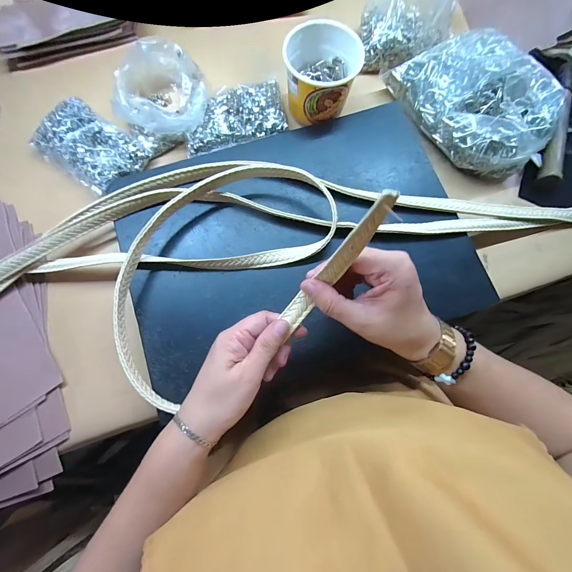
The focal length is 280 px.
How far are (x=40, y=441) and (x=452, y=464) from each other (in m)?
0.382

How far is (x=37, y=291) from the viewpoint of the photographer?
33.2 cm

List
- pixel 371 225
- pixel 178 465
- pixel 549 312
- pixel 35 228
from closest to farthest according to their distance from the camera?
pixel 371 225, pixel 178 465, pixel 35 228, pixel 549 312

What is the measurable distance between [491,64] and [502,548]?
1.641 feet

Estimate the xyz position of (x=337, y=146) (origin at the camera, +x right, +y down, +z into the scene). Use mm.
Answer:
(70, -189, 371)

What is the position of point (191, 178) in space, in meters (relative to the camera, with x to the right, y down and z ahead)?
(-0.117, -0.134, 0.342)

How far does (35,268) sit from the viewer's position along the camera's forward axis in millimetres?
323

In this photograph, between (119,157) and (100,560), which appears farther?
(119,157)

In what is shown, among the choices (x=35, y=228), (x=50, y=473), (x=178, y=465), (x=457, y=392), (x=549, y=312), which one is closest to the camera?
(x=178, y=465)

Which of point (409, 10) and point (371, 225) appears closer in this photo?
point (371, 225)

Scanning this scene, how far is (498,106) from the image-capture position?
1.180 feet

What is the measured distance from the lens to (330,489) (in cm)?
17.6

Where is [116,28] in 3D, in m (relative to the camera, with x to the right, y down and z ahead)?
(-0.246, -0.374, 0.399)

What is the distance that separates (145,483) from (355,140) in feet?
1.450

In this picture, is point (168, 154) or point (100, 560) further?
point (168, 154)

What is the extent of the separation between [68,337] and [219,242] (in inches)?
8.40

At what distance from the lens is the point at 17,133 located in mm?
383

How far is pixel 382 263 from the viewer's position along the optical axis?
0.216m

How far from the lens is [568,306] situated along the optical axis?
68.4 cm

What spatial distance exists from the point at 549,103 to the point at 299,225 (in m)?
0.349

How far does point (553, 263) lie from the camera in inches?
14.96

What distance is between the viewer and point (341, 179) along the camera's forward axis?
0.357 metres

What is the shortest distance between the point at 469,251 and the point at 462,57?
253 mm
